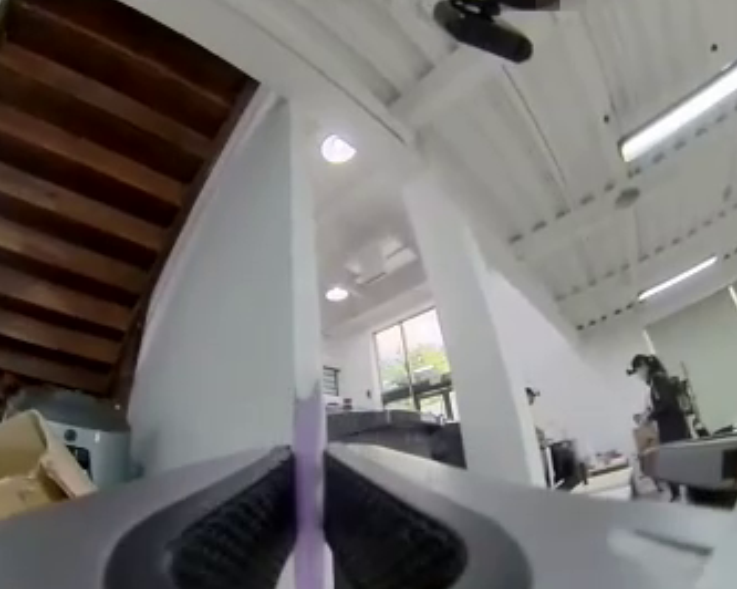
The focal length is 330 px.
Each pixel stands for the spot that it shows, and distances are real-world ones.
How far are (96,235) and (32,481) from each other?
169.6 centimetres

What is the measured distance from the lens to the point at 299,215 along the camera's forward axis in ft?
3.40

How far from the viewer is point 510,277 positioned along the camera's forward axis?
3.17m

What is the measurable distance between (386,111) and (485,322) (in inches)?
43.65

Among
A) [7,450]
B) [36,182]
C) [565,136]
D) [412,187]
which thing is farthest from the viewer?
[565,136]

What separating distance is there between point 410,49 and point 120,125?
1452 mm

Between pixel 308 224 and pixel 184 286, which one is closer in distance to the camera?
pixel 308 224

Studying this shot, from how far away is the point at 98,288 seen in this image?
149.4 centimetres

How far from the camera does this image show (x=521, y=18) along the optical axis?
1.20 m

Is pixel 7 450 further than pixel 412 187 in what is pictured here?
No

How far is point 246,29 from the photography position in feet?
3.42

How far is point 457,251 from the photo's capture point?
1591mm

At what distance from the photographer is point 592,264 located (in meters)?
3.65

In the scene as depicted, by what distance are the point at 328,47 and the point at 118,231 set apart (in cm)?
138.8

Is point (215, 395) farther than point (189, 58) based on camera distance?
No

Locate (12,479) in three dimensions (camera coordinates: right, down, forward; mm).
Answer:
(-262, 150, 146)

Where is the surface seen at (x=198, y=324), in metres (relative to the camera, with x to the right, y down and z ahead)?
(-0.715, 0.132, 1.287)

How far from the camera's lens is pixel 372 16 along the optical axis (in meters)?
1.29

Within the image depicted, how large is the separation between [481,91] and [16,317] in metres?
2.97

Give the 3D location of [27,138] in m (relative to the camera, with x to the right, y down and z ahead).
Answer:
(-1.435, -0.696, 0.889)

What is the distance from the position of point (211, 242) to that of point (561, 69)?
7.096 feet

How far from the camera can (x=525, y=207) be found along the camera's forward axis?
2.71 m

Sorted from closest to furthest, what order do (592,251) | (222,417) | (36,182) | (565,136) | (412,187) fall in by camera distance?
(222,417), (36,182), (412,187), (565,136), (592,251)
